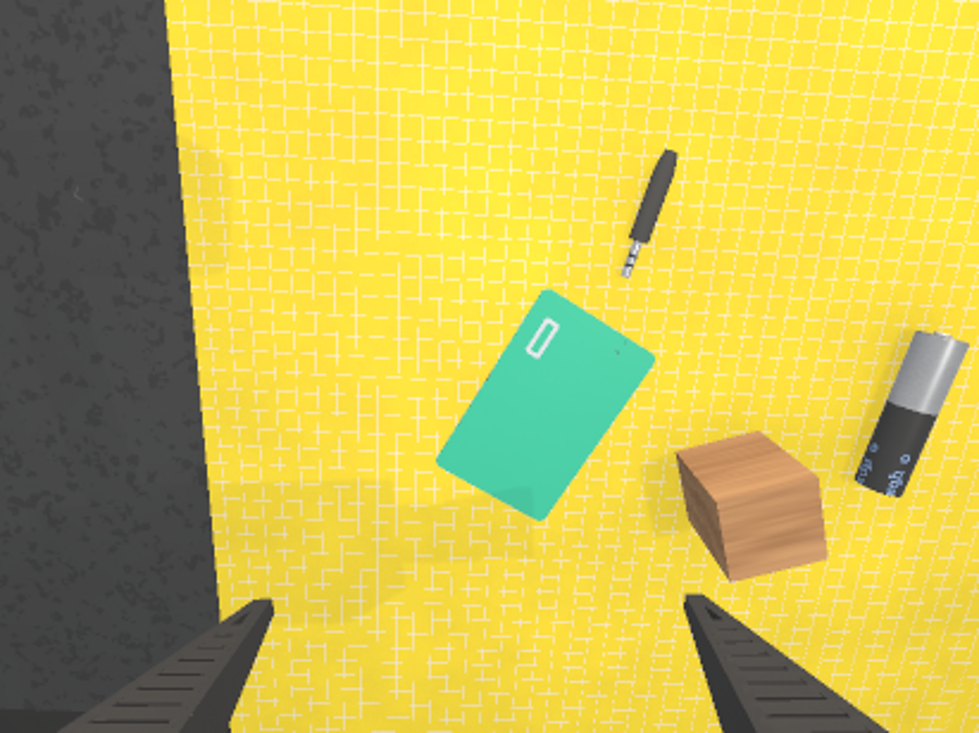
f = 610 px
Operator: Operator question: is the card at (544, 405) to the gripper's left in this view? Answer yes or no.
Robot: no
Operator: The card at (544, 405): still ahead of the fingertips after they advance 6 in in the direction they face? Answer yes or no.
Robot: no
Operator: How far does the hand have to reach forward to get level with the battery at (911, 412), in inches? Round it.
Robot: Estimated 4 in.
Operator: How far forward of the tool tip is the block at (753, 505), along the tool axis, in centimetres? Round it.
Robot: 5 cm forward.
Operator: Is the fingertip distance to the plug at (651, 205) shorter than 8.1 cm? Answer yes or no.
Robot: no
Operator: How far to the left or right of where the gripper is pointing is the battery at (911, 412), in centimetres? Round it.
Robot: It's 16 cm to the right.
